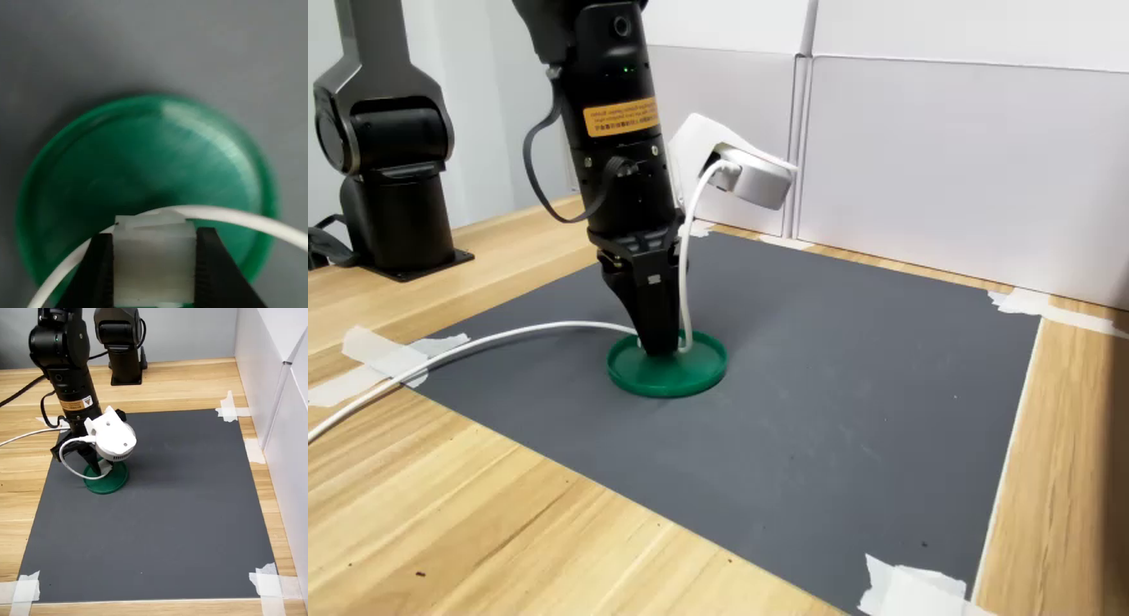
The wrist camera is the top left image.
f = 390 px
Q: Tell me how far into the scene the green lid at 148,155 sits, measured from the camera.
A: Somewhere near 13.7 centimeters.
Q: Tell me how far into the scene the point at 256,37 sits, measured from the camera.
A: Somewhere near 12.9 centimeters.
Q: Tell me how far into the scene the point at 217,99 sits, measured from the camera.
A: Somewhere near 13.5 centimeters.
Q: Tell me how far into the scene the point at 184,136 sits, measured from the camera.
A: Somewhere near 13.6 centimeters.
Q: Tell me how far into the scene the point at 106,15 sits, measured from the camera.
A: Somewhere near 12.3 centimeters.
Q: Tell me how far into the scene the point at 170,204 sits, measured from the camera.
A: Somewhere near 14.3 centimeters.
